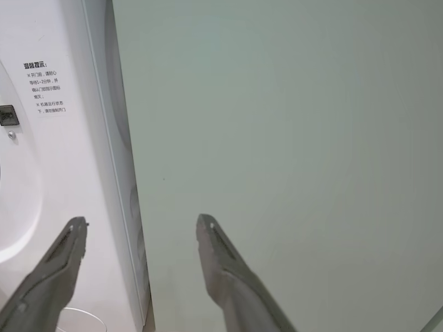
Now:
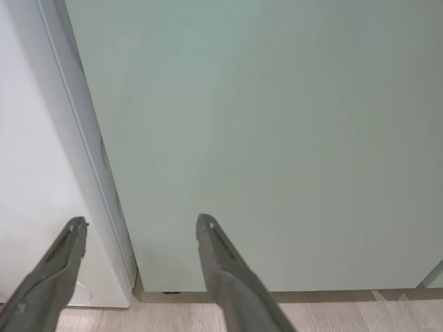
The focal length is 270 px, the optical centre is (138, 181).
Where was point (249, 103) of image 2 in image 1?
[256, 186]
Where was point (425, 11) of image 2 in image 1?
[393, 134]
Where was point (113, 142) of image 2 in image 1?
[146, 205]
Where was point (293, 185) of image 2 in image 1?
[291, 250]
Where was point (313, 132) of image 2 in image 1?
[307, 211]
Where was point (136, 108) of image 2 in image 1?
[168, 182]
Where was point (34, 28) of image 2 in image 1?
[99, 121]
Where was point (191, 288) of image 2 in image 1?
[198, 331]
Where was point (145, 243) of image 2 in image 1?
[161, 287]
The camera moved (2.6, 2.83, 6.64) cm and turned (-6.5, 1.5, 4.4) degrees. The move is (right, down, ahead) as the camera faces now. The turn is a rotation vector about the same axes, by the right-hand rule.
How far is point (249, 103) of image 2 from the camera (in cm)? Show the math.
In image 1: (256, 186)
Lens distortion: small
Without the rotation = (256, 186) rotated by (6.5, -1.5, -4.4) degrees = (247, 147)
Parallax in y = 147 - 103 = 44 px
Pixels from centre = 147 - 181 = -34 px
Depth = (focal length * move down - pixels from centre * move ahead) / parallax = (270 * 2.83 - (-34) * 6.64) / 44 = (764.1 - (-225.76)) / 44 = 989.86 / 44 = 22.5 cm
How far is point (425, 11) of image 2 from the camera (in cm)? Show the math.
In image 1: (393, 134)
Lens distortion: too large to triangulate
Depth: about 16.8 cm
